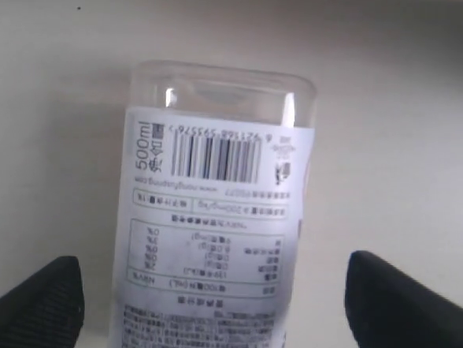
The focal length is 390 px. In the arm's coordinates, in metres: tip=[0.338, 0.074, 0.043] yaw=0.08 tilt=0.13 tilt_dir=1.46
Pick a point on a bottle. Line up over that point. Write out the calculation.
Bottle: at (219, 138)
Spot straight below the gripper: (214, 283)
Gap right in the picture ≈ 0.000 m
Gap up in the picture ≈ 0.045 m
Picture right, in the arm's axes = (cos(yaw), sin(yaw)) = (cos(0.08), sin(0.08)) = (0.997, 0.080)
Picture up, in the arm's axes = (-sin(yaw), cos(yaw)) = (-0.080, 0.997)
Move = gap right * picture right + gap up * picture up = 0.000 * (0.997, 0.080) + 0.045 * (-0.080, 0.997) = (-0.004, 0.045) m
Goal = tip + move = (0.338, 0.074) + (-0.004, 0.045) = (0.334, 0.119) m
Length of the move = sqrt((-0.004)^2 + 0.045^2) = 0.045 m
Lined up to begin with (within 0.02 m)? 0.045 >= 0.02, so no
